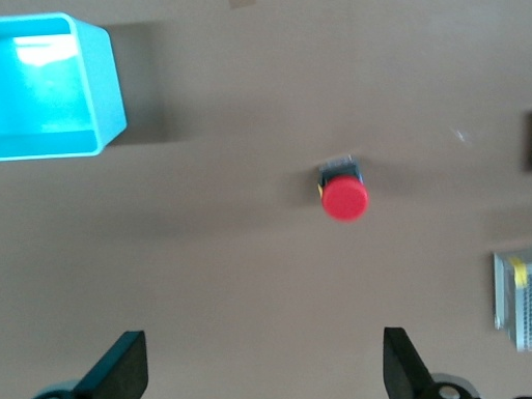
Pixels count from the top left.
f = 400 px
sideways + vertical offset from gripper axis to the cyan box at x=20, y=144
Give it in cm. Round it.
24 cm to the left, 8 cm up
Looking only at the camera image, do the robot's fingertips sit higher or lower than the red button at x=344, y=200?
Lower
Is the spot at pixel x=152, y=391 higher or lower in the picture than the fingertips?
Lower
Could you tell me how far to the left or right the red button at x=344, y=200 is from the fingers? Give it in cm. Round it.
5 cm to the right
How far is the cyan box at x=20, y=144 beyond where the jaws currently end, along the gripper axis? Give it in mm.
Approximately 206 mm
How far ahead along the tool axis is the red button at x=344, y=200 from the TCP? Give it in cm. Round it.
Approximately 17 cm
